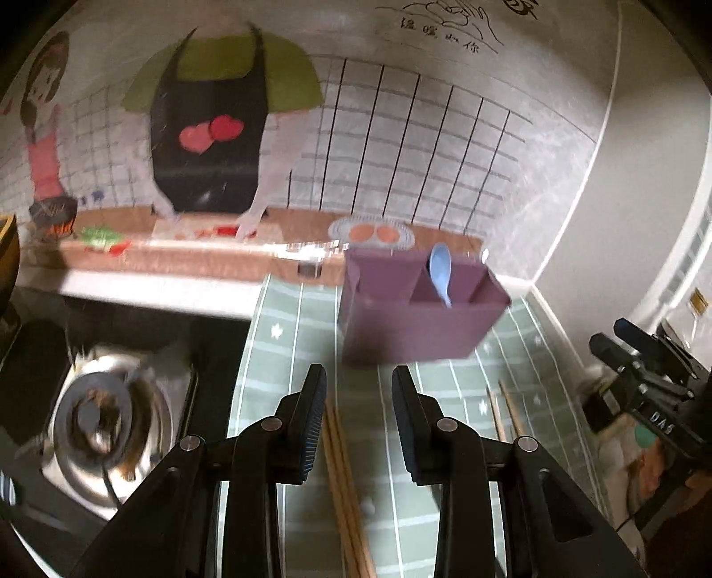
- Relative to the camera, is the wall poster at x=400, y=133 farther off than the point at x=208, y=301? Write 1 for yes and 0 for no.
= 0
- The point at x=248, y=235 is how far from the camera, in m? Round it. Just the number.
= 0.35
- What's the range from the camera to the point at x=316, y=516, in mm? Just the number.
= 182
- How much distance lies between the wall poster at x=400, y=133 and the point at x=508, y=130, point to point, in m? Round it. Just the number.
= 0.14
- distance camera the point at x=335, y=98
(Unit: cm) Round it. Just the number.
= 24
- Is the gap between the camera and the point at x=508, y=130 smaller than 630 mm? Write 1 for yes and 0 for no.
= 1
